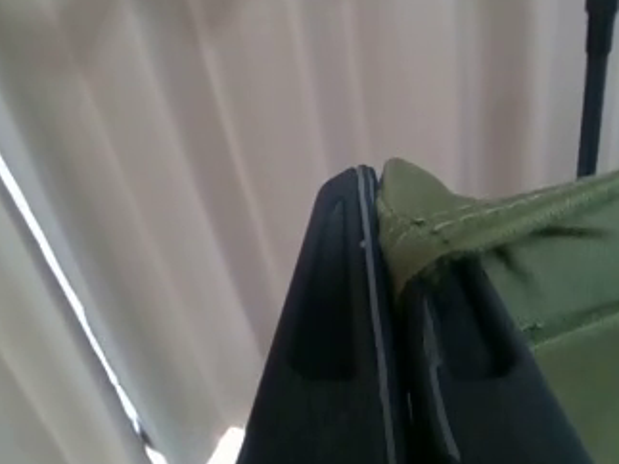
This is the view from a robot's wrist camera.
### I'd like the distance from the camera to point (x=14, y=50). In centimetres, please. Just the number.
65.4

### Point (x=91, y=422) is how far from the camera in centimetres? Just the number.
94.3

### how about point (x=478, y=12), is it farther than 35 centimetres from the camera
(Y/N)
Y

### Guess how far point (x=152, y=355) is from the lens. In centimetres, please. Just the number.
94.2

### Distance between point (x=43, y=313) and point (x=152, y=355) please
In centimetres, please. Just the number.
18.7

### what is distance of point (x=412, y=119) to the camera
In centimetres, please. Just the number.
90.5

